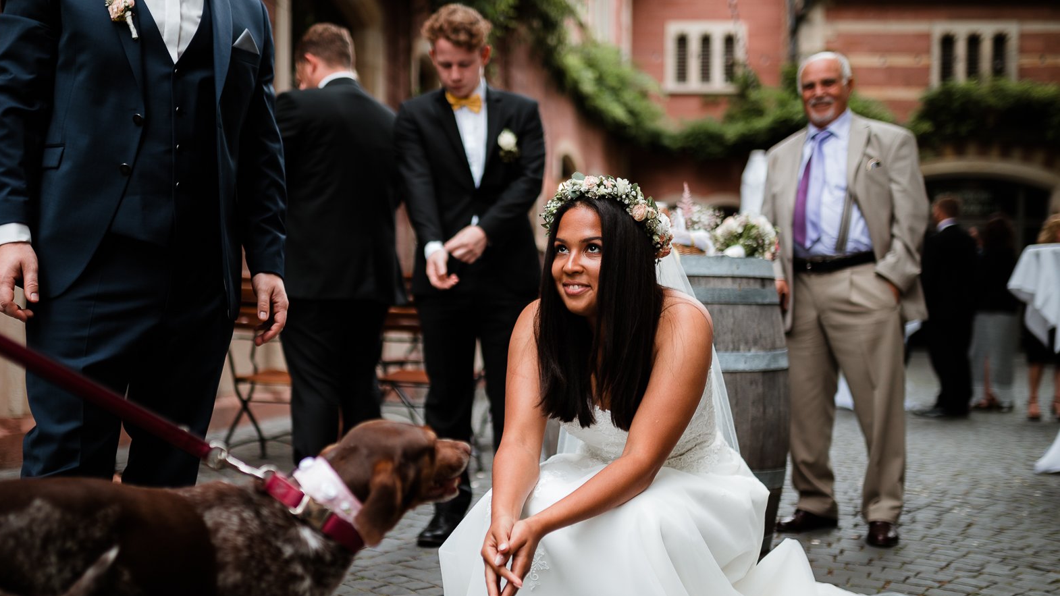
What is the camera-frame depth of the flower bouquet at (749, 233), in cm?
428.9
